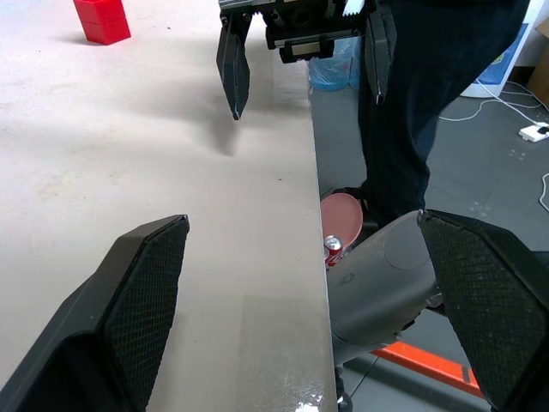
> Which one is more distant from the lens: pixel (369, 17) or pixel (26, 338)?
It's pixel (369, 17).
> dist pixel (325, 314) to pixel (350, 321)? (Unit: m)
It's about 0.26 meters.
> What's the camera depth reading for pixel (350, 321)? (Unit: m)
I'd estimate 0.36 meters.
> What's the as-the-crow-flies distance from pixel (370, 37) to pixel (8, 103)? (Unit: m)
roughly 0.26 meters
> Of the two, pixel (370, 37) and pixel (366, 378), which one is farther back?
I think pixel (366, 378).
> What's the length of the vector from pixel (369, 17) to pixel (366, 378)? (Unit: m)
Straight line: 0.83 meters.
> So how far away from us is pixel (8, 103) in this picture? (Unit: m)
It's roughly 0.24 meters from the lens.
